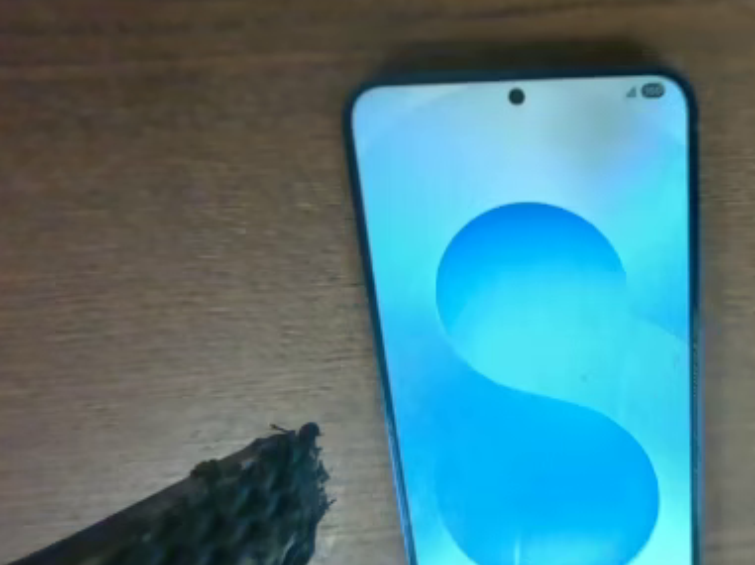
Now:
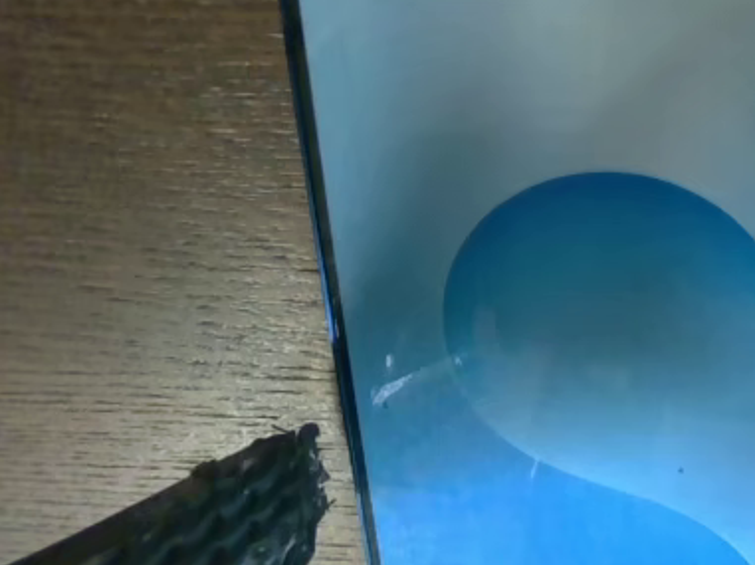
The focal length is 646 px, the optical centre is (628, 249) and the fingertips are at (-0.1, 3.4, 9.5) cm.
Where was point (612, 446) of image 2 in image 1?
[540, 369]
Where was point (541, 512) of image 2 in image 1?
[503, 422]
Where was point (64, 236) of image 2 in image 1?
[203, 280]
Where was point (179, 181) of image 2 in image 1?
[278, 238]
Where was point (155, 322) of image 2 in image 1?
[252, 330]
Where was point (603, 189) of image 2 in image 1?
[519, 217]
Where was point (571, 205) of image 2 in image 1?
[503, 226]
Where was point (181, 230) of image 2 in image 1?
[276, 268]
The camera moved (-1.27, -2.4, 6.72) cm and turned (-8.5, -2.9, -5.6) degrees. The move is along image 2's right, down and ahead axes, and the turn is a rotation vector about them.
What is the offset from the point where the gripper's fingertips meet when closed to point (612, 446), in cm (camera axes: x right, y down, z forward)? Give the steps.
Same point in image 1: (540, 369)
Lens distortion: small
Without the rotation = (540, 369) rotated by (8.5, 2.9, 5.6) degrees = (568, 264)
Parallax in y = 264 - 446 = -182 px
Pixels from centre = 264 - 249 = 15 px
Depth = (focal length * move down - pixels from centre * move ahead) / parallax = (646 * (-2.4) - 15 * 6.72) / (-182) = (-1550.4 - 100.8) / (-182) = -1651.2 / (-182) = 9.1 cm
Right of the camera = (x - centre x) * depth / focal length = (612 - 628) * 9.1 / 646 = -0.2 cm
Down from the camera = (y - centre y) * depth / focal length = (446 - 249) * 9.1 / 646 = 2.8 cm
Offset = (right, down, depth) - fingertips = (-0.2, 2.8, 9.1) - (-0.1, 3.4, 9.5) = (-0.1, -0.6, -0.4) cm
If I closed now, would that point be between the fingertips? yes
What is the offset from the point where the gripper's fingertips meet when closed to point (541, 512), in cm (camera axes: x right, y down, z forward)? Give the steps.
Same point in image 1: (503, 422)
Lens distortion: small
Without the rotation = (503, 422) rotated by (8.5, 2.9, 5.6) degrees = (528, 311)
Parallax in y = 311 - 512 = -201 px
Pixels from centre = 311 - 249 = 62 px
Depth = (focal length * move down - pixels from centre * move ahead) / parallax = (646 * (-2.4) - 62 * 6.72) / (-201) = (-1550.4 - 416.64) / (-201) = -1967.04 / (-201) = 9.8 cm
Right of the camera = (x - centre x) * depth / focal length = (541 - 628) * 9.8 / 646 = -1.3 cm
Down from the camera = (y - centre y) * depth / focal length = (512 - 249) * 9.8 / 646 = 4.0 cm
Offset = (right, down, depth) - fingertips = (-1.3, 4.0, 9.8) - (-0.1, 3.4, 9.5) = (-1.2, 0.6, 0.3) cm
If I closed now, would that point be between the fingertips? yes
